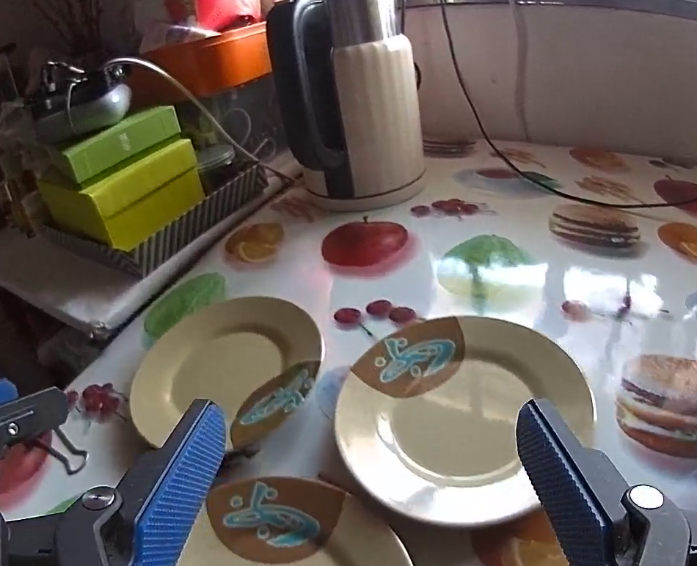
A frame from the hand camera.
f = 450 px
Which one is less deep in the scene, point <393, 523> or point <666, 255>? Reply in plain English.
Answer:
Of point <393, 523> and point <666, 255>, nearest the camera position is point <393, 523>.
Which one is less deep in the scene, point <333, 438> or point <180, 445>? Reply in plain English.
Answer:
Of point <333, 438> and point <180, 445>, nearest the camera position is point <180, 445>.
Which one is less deep in the scene, point <454, 431> or point <668, 283>? Reply in plain English.
Answer:
Of point <454, 431> and point <668, 283>, nearest the camera position is point <454, 431>.
Any idea how far point <666, 255> is from point <212, 244>? Reply in plain English.
Answer:
Straight-line distance, point <666, 255> to point <212, 244>: 49.6 cm.
What distance is point <212, 244> from the camera at? Reply in plain English.
Answer:
The depth of point <212, 244> is 53.7 cm.
